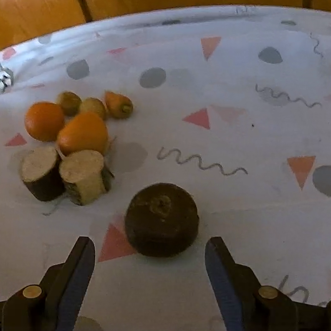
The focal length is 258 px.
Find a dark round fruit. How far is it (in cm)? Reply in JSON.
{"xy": [161, 219], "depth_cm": 13.4}
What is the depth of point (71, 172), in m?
0.166
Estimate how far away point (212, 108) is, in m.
0.217
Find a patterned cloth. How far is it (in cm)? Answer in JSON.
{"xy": [301, 99], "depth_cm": 20.3}
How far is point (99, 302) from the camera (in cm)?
12.7
